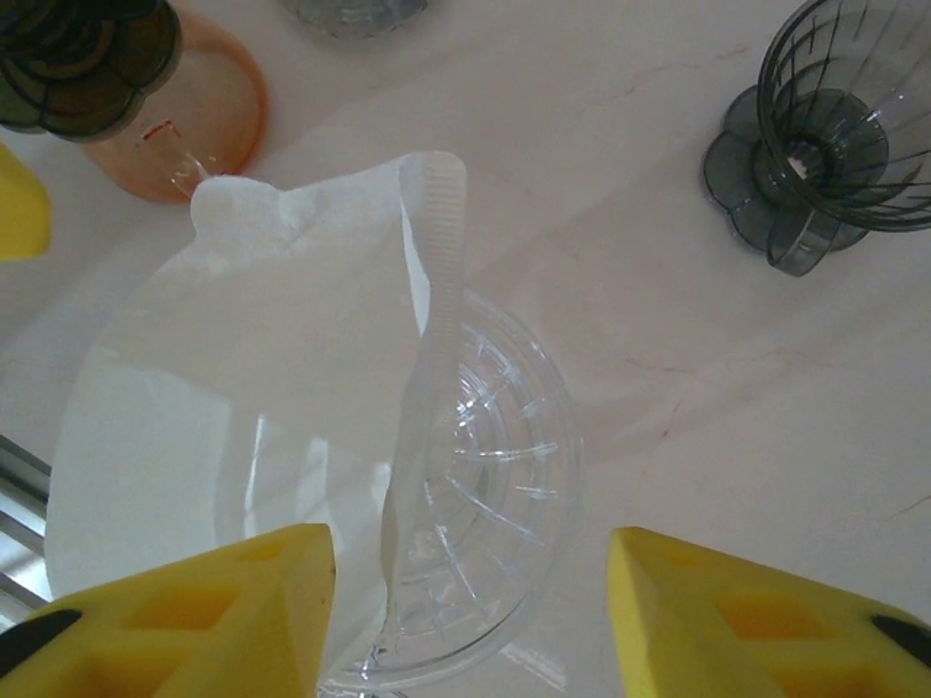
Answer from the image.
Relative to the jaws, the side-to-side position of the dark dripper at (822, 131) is 17.9 cm to the right.
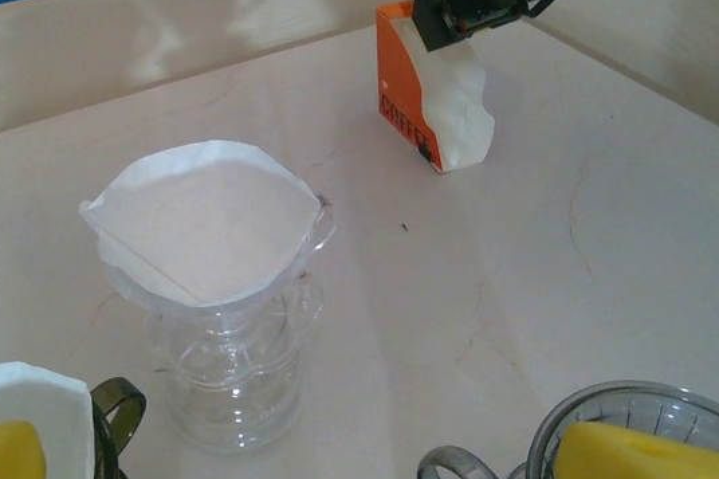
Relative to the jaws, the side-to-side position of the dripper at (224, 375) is 4.1 cm to the left.
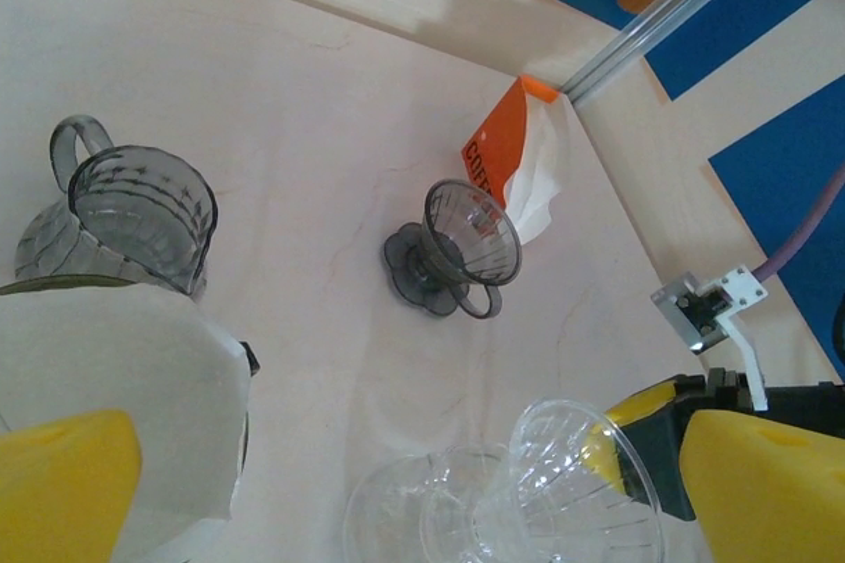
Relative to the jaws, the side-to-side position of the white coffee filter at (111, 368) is 10.6 cm to the left.
